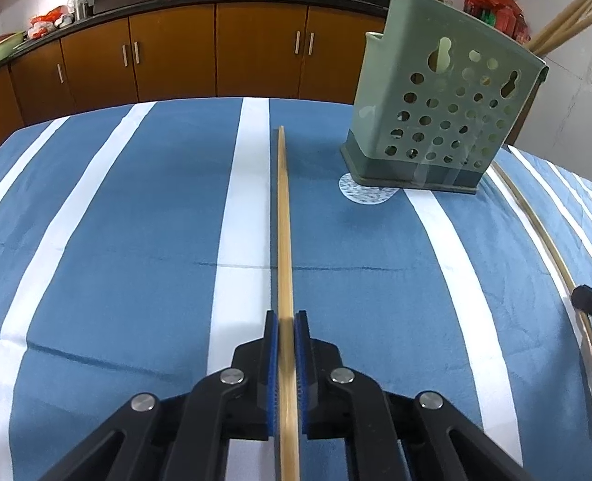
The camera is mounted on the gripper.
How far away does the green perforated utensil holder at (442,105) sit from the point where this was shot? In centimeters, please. It's about 15.5 centimeters away.
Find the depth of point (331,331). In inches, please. 5.0 inches from the camera.
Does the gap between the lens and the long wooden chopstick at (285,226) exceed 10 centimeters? yes
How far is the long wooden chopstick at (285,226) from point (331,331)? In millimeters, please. Just about 62 millimeters.
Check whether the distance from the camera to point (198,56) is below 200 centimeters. yes
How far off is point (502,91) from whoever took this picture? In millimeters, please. It's roughly 143 millimeters from the lens.
